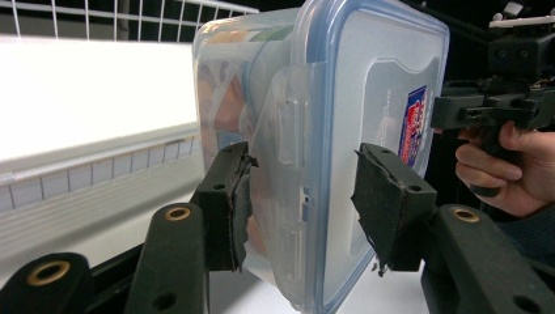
[request] Measured from the camera, is the side clasp seen at [288, 170] farther than the spot at [409, 128]?
[reply] No.
[request] Measured from the camera, is the spot at [473, 240] farther than the spot at [282, 16]?
[reply] No.
[request] Measured from the camera, is the spot at [266, 92] farther than the spot at [470, 217]?
[reply] Yes.
[request] Measured from the camera, is the spot at [335, 206] farther than the spot at [181, 240]?
[reply] Yes.
